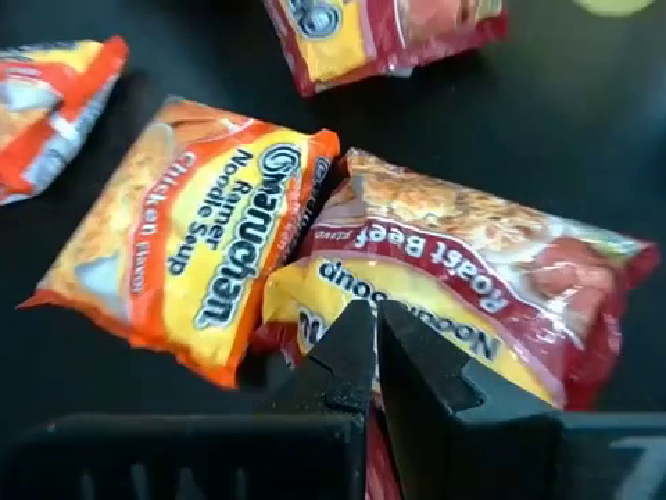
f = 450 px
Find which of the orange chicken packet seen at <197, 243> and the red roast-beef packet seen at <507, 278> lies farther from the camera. orange chicken packet
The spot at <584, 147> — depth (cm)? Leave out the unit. 21.3
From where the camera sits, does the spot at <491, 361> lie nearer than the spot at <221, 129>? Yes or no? Yes
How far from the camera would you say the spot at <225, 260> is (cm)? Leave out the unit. 19.0
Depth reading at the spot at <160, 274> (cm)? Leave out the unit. 19.3
